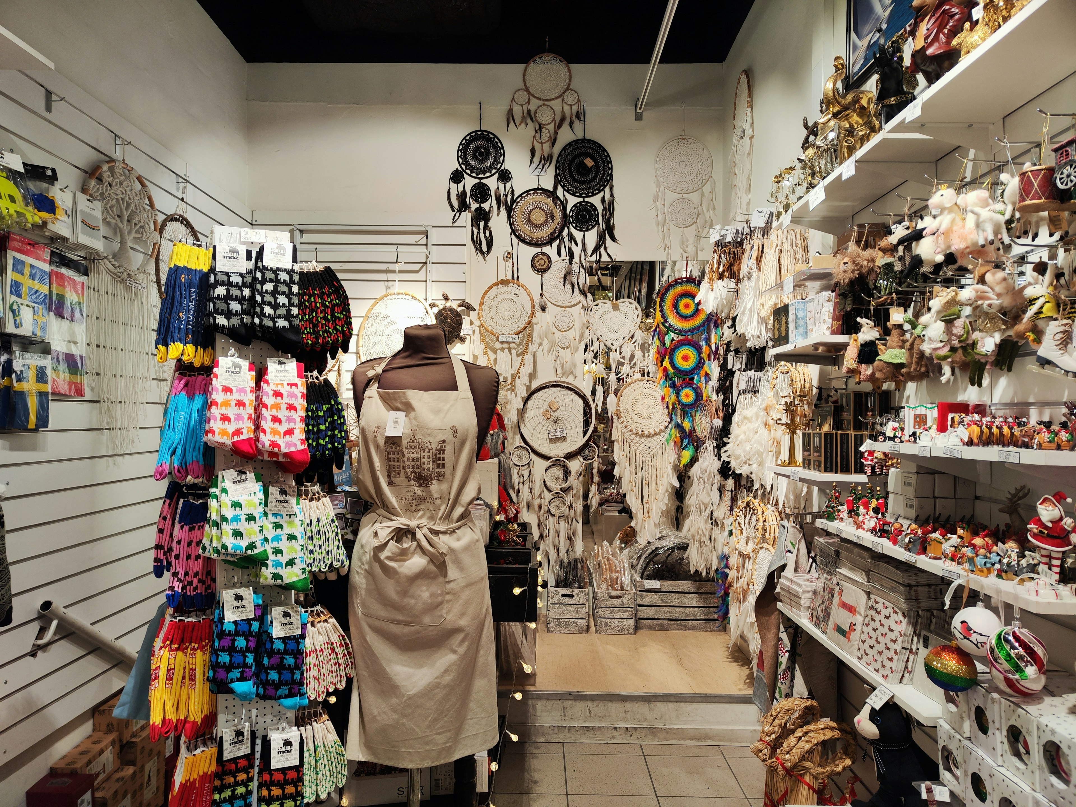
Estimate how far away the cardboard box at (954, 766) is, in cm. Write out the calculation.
Endpoints: (939, 720), (964, 802)
True span ≈ 20.8 cm
Apparent span = √((964 - 939)² + (802 - 720)²) = 86 px
Focal length ≈ 680 px
Depth = focal length · true span / apparent span = 680 · 20.8 / 86 = 164.5 cm
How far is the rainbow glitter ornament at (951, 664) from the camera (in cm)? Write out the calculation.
Endpoints: (924, 667), (976, 667)
True span ≈ 11.9 cm
Apparent span = 976 - 924 = 52 px
Depth = focal length · true span / apparent span = 680 · 11.9 / 52 = 155.6 cm
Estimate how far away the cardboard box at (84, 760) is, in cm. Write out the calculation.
Endpoints: (59, 774), (114, 732)
True span ≈ 27.5 cm
Apparent span = √((114 - 59)² + (774 - 732)²) = 69 px
Depth = focal length · true span / apparent span = 680 · 27.5 / 69 = 271.0 cm
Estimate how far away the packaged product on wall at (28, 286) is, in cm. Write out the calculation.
Endpoints: (25, 238), (23, 335)
True span ≈ 35.7 cm
Apparent span = √((25 - 23)² + (335 - 238)²) = 97 px
Depth = focal length · true span / apparent span = 680 · 35.7 / 97 = 250.3 cm
